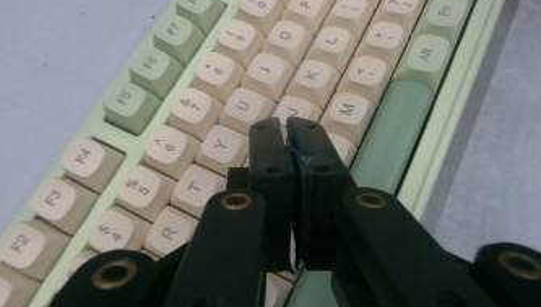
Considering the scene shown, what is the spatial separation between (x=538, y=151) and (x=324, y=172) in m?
0.118

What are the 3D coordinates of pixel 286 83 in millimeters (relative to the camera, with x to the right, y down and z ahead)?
(7, -29, 149)

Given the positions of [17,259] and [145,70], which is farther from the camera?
[145,70]

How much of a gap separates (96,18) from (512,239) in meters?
0.253

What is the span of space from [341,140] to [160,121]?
0.246 feet

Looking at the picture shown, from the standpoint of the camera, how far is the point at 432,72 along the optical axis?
13.8 cm

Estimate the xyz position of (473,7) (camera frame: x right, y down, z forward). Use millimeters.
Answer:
(88, -64, 157)

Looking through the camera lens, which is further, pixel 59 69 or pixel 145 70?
pixel 59 69

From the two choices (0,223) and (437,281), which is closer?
(437,281)

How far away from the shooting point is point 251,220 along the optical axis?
72 millimetres

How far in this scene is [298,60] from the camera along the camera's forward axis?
15.2 centimetres

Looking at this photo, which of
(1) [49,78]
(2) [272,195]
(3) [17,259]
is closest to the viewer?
(2) [272,195]

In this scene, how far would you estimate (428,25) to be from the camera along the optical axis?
0.148 metres

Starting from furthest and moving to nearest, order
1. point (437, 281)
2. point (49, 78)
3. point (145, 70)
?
point (49, 78)
point (145, 70)
point (437, 281)

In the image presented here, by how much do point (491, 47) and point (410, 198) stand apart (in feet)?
0.321

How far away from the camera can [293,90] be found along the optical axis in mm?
143

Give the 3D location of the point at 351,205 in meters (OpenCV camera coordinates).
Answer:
(0.018, 0.011, 0.077)

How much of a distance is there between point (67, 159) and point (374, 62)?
0.413 ft

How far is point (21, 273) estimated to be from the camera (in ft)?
0.403

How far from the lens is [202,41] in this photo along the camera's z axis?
0.529 feet

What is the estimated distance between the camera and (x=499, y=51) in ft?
0.558

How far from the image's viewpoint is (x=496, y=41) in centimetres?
17.3
